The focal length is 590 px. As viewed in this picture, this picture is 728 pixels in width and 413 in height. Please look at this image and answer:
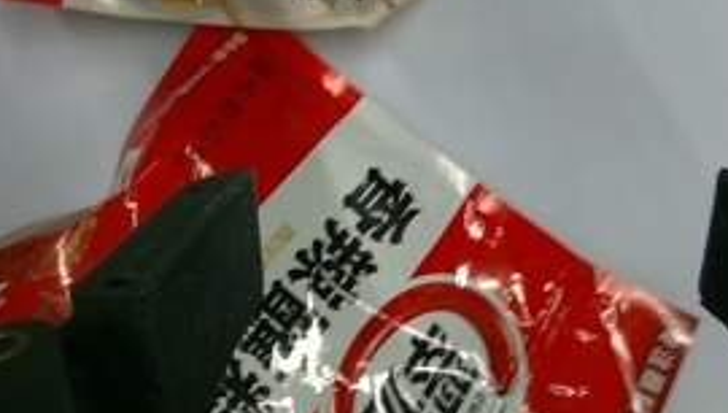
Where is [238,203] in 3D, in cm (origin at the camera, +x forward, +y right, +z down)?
(9.4, -1.9, -0.1)

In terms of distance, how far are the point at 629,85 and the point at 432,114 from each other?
10.2 cm

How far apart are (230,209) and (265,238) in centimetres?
11.6

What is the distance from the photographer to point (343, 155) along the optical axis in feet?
0.721

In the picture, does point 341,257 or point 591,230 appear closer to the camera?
point 341,257

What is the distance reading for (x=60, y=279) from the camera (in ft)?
0.612

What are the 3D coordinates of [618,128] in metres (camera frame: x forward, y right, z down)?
(0.258, 0.118, -0.036)

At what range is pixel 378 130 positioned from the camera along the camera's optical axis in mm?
233

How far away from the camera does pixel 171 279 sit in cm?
7.3

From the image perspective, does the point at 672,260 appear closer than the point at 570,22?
Yes

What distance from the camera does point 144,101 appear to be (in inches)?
8.87

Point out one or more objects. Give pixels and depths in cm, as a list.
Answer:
- big red sauce packet [427,365]: 21.0 cm

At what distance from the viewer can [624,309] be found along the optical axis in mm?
222

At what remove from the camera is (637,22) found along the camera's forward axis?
27.6 centimetres

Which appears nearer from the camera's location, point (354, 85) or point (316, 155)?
point (316, 155)

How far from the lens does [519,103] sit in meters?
0.252

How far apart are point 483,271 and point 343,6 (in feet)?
0.387

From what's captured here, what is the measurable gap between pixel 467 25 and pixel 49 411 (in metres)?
0.237
